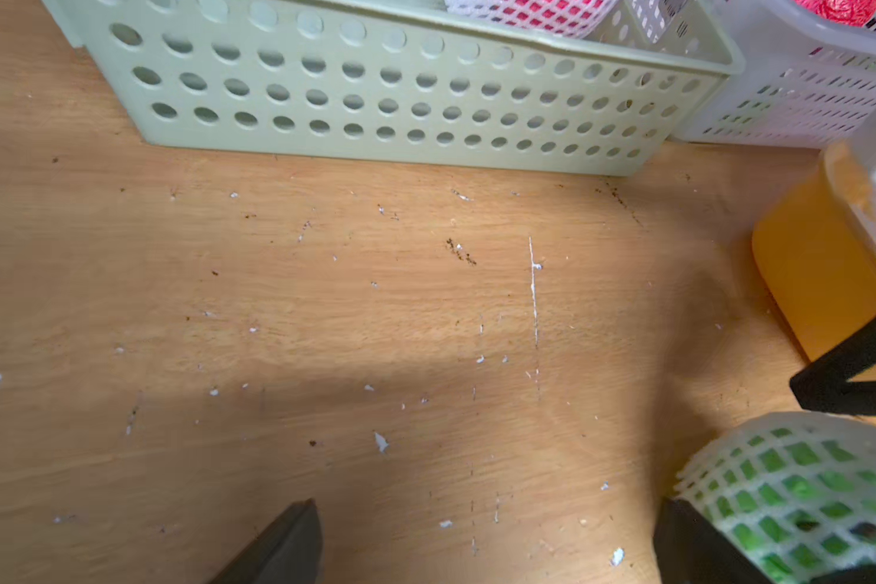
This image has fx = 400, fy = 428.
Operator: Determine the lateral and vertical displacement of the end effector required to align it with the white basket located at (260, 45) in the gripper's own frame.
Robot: 0.081 m to the left, 0.099 m up
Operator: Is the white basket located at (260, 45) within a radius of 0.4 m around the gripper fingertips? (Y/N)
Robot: Y
